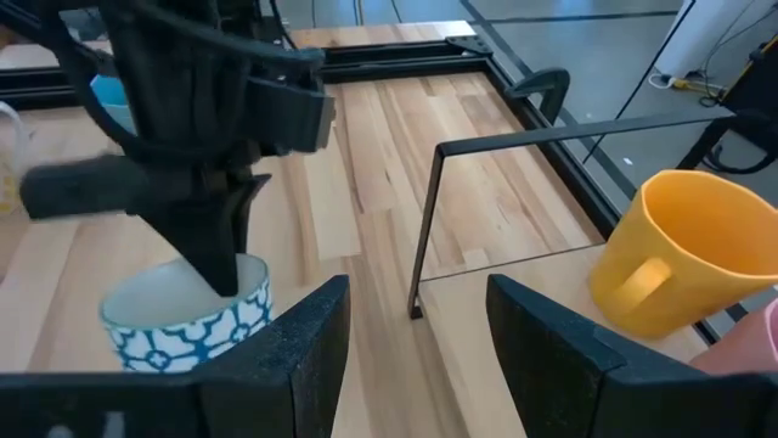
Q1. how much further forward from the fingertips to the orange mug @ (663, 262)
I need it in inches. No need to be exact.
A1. About 4 inches along the axis.

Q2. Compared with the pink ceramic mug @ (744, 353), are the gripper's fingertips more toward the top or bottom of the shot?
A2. The gripper's fingertips are closer to the top edge than the pink ceramic mug @ (744, 353).

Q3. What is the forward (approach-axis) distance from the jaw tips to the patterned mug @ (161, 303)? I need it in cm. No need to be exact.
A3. Roughly 9 centimetres.

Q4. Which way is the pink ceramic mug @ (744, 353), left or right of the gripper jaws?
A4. For the pink ceramic mug @ (744, 353), it's right.

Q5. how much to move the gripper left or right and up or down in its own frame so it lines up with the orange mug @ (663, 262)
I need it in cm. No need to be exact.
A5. It's 15 centimetres to the right and 5 centimetres down.

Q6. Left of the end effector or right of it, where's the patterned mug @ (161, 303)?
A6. Left, no doubt.

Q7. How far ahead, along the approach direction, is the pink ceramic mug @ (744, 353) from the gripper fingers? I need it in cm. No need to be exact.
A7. I'd say 7 centimetres.

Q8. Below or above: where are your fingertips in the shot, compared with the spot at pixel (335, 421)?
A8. In the shot, the fingertips are above the spot at pixel (335, 421).

